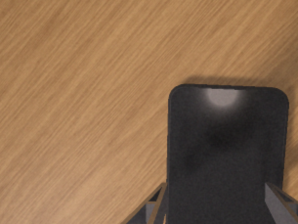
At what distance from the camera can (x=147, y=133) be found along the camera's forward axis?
174mm

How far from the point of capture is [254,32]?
0.487 feet

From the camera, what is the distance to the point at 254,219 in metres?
0.156

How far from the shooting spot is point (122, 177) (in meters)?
0.183

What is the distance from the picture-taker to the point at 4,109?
197mm

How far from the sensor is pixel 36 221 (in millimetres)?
204

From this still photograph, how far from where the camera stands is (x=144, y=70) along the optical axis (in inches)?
6.65

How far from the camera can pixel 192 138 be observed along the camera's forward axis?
15.9cm

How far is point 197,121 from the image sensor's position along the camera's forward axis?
0.156 metres
